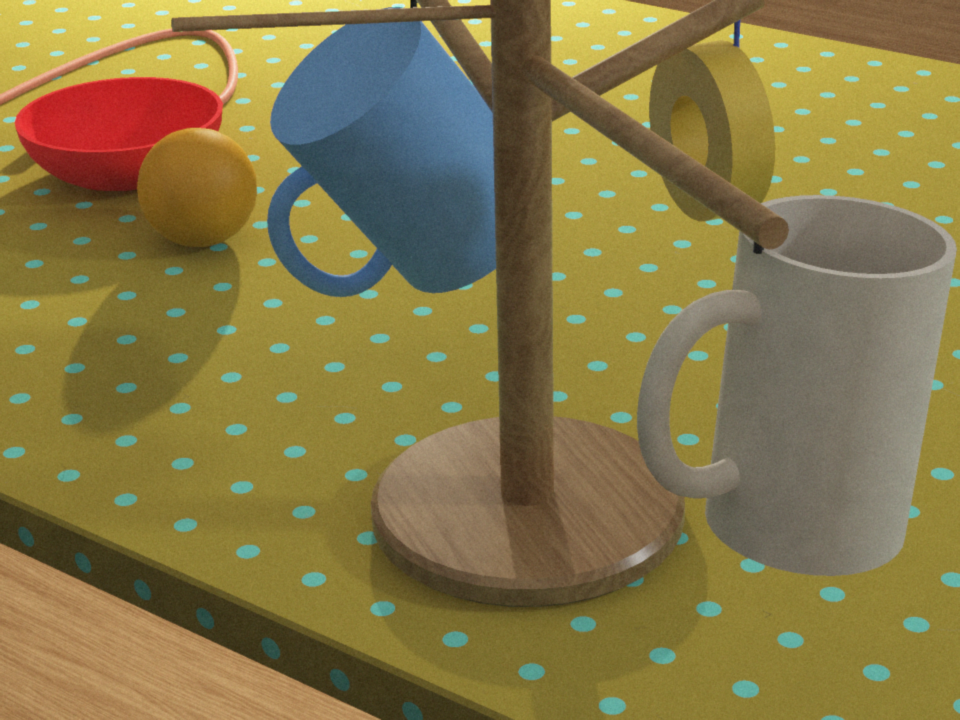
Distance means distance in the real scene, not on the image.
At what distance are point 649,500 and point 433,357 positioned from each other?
0.184 metres

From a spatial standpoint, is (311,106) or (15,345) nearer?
(311,106)

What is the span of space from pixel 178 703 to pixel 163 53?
95.6cm

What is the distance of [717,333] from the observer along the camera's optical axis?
0.950 metres

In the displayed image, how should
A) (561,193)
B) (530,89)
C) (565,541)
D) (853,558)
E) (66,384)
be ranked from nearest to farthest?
(853,558) → (530,89) → (565,541) → (66,384) → (561,193)

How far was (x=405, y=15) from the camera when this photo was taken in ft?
2.219

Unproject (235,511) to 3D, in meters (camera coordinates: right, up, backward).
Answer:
(-0.107, -0.066, -0.815)

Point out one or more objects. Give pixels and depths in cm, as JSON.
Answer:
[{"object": "ball", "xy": [197, 187], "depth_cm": 101.3}]

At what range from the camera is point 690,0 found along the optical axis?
166.66 inches

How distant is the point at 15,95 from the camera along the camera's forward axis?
4.174 ft

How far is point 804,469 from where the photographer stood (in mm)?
574

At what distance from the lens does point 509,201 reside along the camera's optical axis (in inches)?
28.44

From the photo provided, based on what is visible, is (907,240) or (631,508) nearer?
(907,240)

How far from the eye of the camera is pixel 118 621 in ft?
7.273

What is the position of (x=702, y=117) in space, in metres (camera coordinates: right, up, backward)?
(0.092, 0.100, -0.769)

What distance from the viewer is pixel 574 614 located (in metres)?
0.744

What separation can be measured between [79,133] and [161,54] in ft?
0.620

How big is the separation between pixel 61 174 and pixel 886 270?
632 mm
